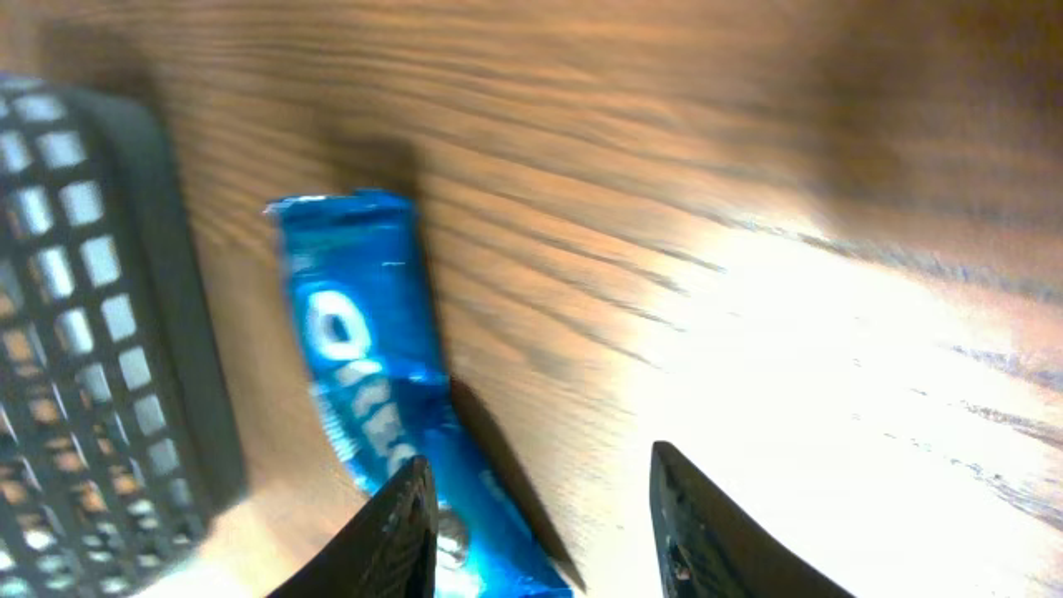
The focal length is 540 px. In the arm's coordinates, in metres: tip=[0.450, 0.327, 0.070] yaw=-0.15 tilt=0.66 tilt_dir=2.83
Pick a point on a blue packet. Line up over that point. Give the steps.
Blue packet: pixel (359, 299)
Where the gripper would land: (690, 353)
Error right in the image: about -0.112 m
Error up in the image: about -0.001 m
Image right, in the arm's axes = (cos(yaw), sin(yaw)) = (cos(-0.15), sin(-0.15)) = (0.989, -0.149)
Image up, in the arm's axes = (-sin(yaw), cos(yaw)) = (0.149, 0.989)
Move = error right * image right + error up * image up = -0.112 * (0.989, -0.149) + (-0.001) * (0.149, 0.989) = (-0.111, 0.016) m
New position = tip + move = (0.450, 0.327) + (-0.111, 0.016) = (0.339, 0.343) m
Length of the move = sqrt((-0.111)^2 + 0.016^2) = 0.112 m
Lined up already (within 0.02 m)? 0.112 >= 0.02, so no
